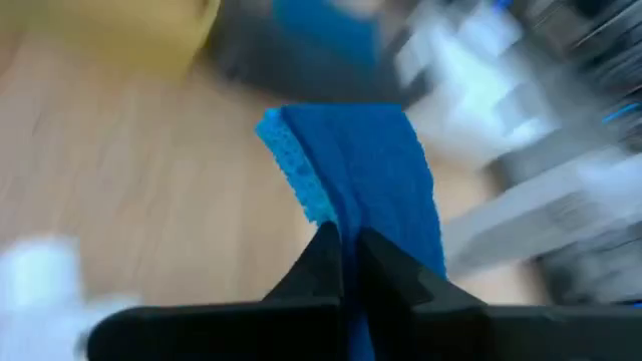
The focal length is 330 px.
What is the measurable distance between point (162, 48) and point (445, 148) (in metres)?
0.311

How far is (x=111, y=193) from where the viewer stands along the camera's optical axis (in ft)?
0.583

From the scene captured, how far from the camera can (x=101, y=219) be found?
170 mm

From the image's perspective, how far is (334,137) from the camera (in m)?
0.110

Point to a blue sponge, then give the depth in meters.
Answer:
(366, 171), 0.110 meters

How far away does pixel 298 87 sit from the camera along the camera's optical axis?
0.275 m

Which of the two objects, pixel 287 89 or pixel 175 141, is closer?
pixel 175 141

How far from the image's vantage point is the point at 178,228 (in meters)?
0.188

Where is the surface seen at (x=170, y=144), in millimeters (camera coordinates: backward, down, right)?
(-209, -25, -99)

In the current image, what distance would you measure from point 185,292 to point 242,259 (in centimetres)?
3.7

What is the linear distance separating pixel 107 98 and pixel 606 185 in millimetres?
310

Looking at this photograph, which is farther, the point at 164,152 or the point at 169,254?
the point at 164,152

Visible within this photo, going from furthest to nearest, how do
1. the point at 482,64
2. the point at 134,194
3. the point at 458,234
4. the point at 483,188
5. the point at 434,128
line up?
the point at 482,64 > the point at 483,188 > the point at 434,128 > the point at 458,234 > the point at 134,194

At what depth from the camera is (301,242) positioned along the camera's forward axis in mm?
227

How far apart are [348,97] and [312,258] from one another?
232 mm

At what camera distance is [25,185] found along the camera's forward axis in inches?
6.26

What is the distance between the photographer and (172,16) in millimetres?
197

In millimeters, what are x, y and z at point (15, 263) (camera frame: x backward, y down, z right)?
(-132, 33, -126)
